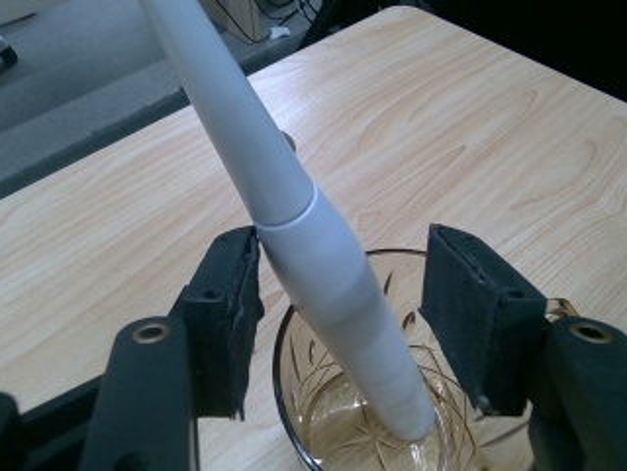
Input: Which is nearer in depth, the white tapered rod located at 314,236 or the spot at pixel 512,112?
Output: white tapered rod located at 314,236
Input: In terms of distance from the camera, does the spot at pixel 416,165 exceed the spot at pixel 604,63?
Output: no
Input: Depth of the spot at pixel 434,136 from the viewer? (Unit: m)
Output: 0.323
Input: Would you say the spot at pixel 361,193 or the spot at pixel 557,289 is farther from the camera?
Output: spot at pixel 361,193
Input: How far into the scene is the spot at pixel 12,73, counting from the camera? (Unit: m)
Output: 1.423
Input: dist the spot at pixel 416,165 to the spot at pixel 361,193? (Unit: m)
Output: 0.048
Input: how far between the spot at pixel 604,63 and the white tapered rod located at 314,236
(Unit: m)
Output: 1.235
